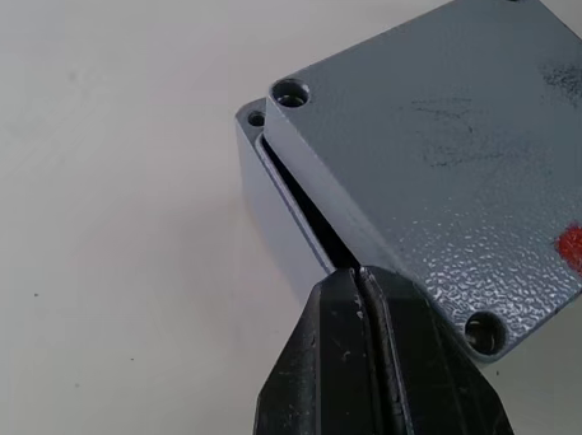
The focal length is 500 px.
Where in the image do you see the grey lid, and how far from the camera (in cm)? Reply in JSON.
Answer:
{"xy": [488, 159], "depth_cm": 10.2}

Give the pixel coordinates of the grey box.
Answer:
[271, 215]

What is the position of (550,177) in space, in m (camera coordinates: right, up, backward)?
(0.054, 0.008, -0.103)

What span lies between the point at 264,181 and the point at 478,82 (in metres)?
0.053

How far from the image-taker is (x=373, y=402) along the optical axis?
0.059 m

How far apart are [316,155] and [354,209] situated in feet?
0.045

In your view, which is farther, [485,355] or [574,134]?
[574,134]

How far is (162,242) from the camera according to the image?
152 millimetres

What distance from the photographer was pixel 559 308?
92 millimetres

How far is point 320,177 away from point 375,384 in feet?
0.166

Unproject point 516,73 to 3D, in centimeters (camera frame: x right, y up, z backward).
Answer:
(5.1, 3.3, -11.3)

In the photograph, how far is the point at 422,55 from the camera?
113 millimetres

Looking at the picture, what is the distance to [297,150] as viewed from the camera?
0.107 meters

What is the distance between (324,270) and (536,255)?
0.043 m

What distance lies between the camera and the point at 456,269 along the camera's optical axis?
91 millimetres

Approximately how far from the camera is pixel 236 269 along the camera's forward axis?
0.489 feet

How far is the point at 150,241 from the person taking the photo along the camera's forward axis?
0.501ft

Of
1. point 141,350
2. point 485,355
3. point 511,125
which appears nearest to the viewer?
point 485,355

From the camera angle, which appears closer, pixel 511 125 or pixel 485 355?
pixel 485 355
